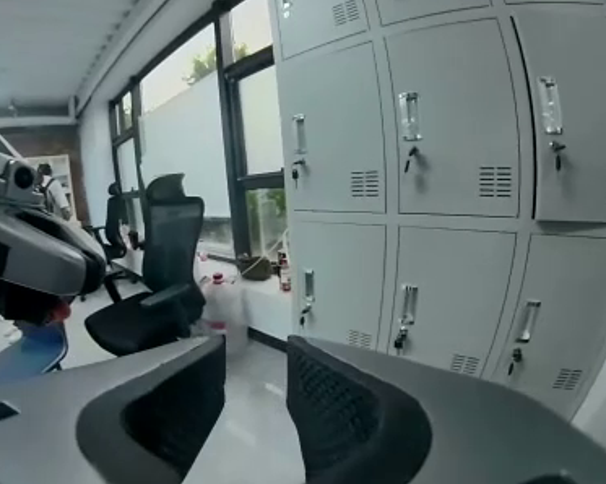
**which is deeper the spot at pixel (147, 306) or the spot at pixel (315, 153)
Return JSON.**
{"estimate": "spot at pixel (147, 306)"}

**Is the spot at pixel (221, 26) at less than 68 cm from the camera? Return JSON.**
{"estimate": false}

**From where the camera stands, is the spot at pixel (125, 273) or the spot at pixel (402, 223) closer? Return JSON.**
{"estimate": "spot at pixel (402, 223)"}

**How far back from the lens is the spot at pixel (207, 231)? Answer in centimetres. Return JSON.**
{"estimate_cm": 225.5}

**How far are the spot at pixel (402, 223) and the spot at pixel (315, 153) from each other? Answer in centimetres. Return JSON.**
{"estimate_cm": 28.8}

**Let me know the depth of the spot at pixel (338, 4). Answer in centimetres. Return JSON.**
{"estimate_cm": 49.0}

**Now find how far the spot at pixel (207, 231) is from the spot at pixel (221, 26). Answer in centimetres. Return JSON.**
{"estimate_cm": 183.8}

